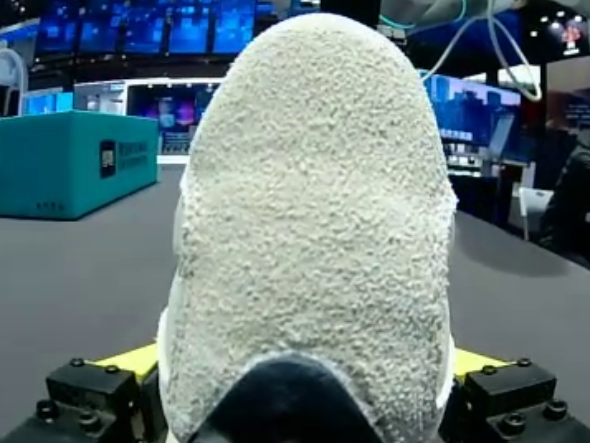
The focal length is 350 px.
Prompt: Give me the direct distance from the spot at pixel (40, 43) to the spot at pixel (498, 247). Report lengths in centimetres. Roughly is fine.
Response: Approximately 670 cm.

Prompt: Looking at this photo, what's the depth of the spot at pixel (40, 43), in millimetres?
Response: Approximately 4186 mm.

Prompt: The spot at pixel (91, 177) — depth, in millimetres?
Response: 423 mm, roughly.

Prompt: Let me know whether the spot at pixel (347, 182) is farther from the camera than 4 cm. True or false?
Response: True

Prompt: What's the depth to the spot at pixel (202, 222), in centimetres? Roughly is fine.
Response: About 6 cm from the camera.

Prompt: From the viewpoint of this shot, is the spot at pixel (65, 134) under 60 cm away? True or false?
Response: True

